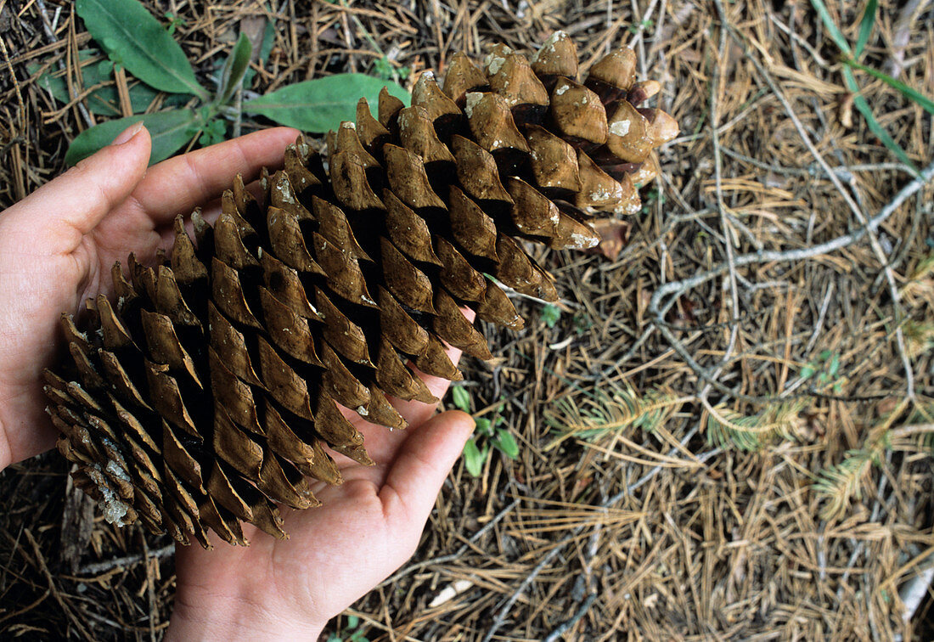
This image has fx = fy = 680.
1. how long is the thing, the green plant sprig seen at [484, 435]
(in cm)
5.1 cm
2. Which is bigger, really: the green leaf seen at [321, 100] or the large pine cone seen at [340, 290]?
the large pine cone
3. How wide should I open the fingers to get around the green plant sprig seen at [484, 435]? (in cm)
2.7 cm
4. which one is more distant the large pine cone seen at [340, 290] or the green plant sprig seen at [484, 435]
the green plant sprig
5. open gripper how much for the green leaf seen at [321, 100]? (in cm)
2.8 cm
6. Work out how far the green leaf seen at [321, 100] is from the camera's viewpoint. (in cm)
36.8 cm
